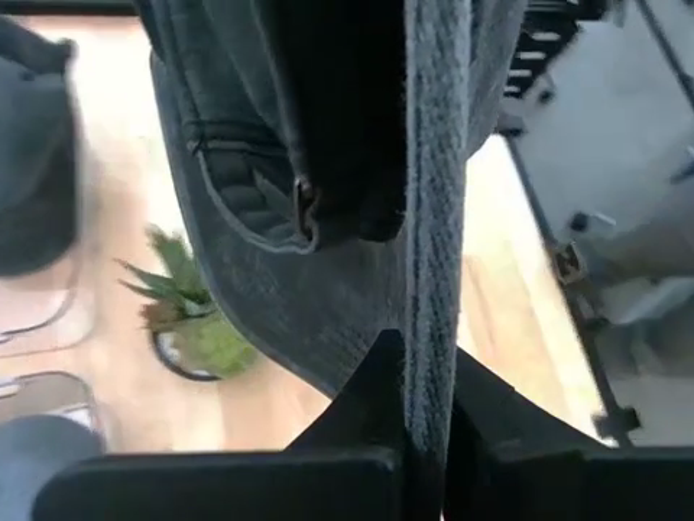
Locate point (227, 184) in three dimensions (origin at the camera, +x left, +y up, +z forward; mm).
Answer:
(37, 24, 149)

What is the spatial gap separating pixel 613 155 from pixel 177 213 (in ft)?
6.233

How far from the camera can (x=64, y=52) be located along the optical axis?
0.392 meters

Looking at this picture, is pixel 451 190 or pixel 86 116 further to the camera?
pixel 86 116

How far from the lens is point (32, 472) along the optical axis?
288 mm

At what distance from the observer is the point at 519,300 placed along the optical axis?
1.840 feet

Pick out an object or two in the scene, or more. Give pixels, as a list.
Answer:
- cloth [331, 190]

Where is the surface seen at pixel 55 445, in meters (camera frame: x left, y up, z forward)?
(0.210, -0.133, 0.340)

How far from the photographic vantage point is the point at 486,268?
569 millimetres

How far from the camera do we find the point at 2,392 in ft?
1.401

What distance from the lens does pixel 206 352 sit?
404 millimetres

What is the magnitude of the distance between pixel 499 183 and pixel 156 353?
46.4 cm

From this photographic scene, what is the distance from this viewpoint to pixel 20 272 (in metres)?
0.463

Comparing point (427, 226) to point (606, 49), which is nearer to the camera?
point (427, 226)

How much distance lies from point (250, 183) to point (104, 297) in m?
0.394

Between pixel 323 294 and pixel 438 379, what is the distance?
83mm

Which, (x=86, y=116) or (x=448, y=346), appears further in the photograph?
(x=86, y=116)

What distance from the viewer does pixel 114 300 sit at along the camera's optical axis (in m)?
0.475
